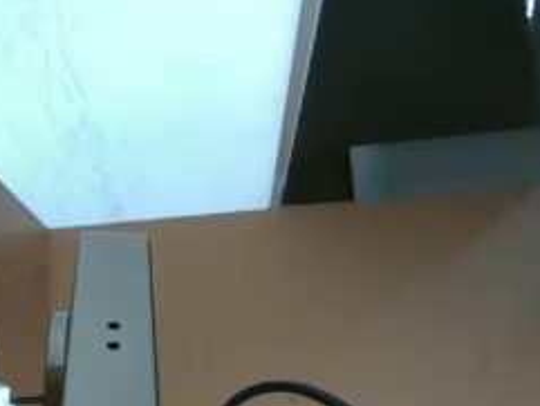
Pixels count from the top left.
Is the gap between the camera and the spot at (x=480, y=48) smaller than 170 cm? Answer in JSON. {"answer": true}
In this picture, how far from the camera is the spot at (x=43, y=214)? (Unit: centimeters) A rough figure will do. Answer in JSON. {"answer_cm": 108}
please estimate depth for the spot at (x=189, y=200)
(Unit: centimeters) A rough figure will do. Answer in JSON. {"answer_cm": 109}
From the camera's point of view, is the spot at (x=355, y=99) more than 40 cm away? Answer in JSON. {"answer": true}
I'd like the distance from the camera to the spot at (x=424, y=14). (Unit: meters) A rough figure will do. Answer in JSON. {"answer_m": 0.84}
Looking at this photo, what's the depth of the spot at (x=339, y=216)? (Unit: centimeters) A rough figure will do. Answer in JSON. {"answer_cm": 115}
